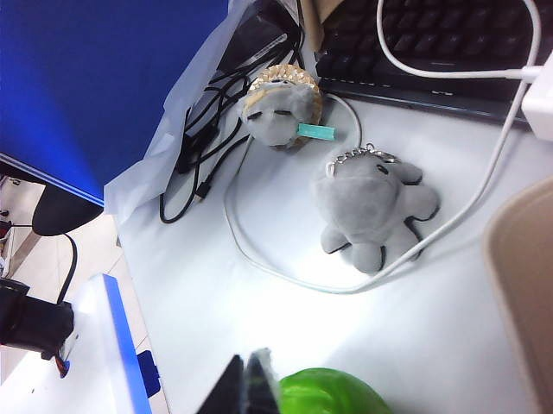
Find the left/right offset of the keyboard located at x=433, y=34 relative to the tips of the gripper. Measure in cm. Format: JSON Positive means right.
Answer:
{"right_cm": 10.8}
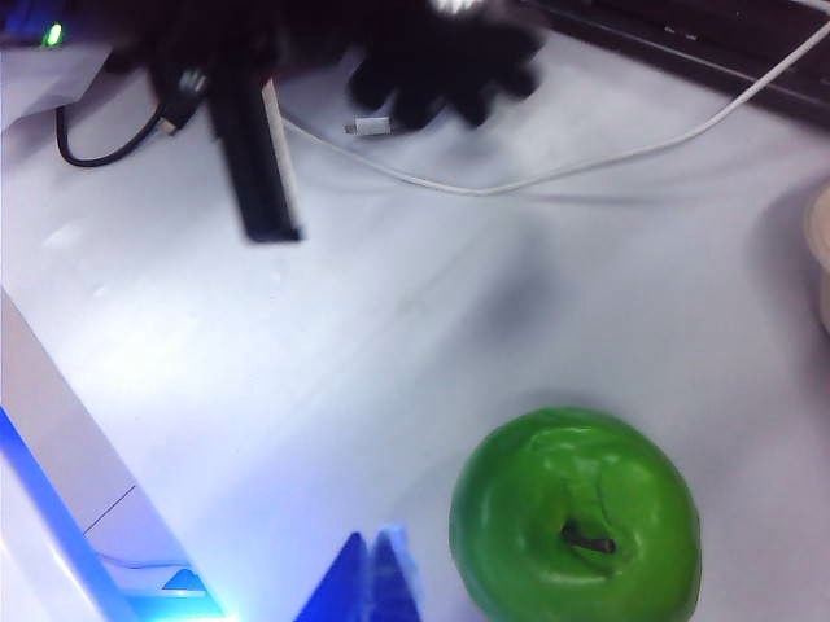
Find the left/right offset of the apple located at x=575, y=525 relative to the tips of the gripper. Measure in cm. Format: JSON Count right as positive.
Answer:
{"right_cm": 5.4}
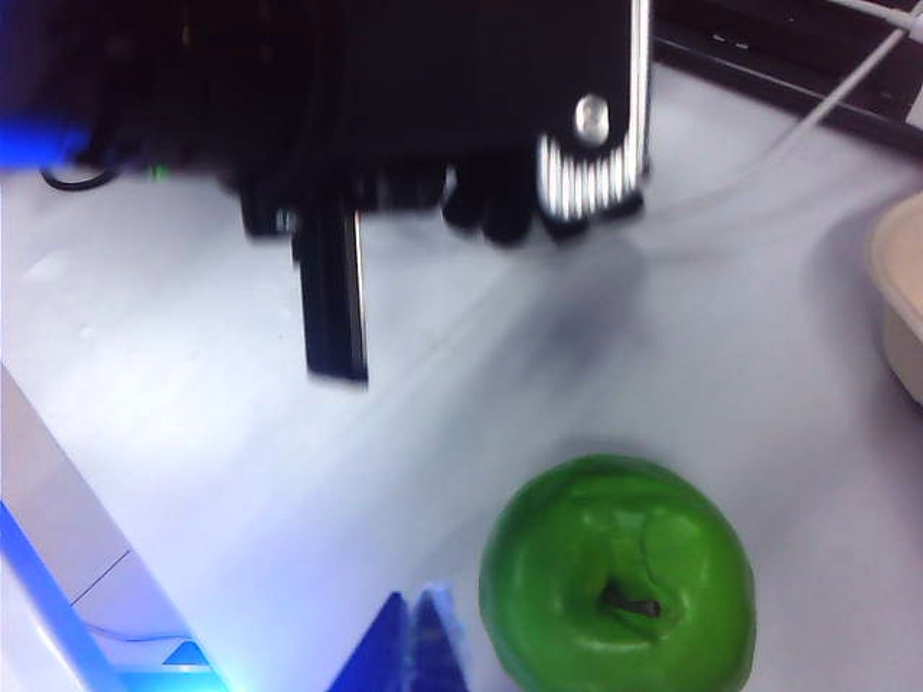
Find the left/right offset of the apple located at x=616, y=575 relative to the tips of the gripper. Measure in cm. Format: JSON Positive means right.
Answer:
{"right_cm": 4.8}
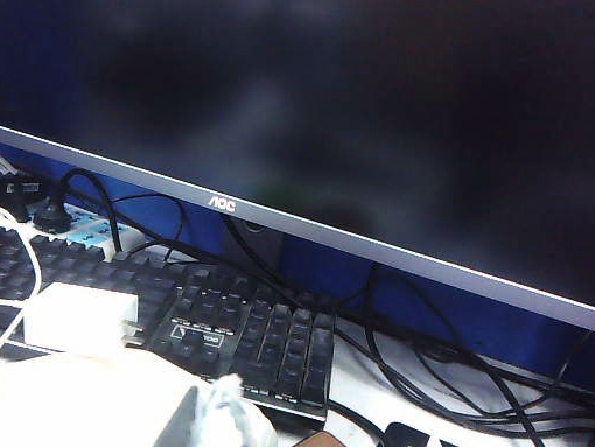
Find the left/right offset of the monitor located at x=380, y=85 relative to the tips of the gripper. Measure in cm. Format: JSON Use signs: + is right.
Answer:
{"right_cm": 9.2}
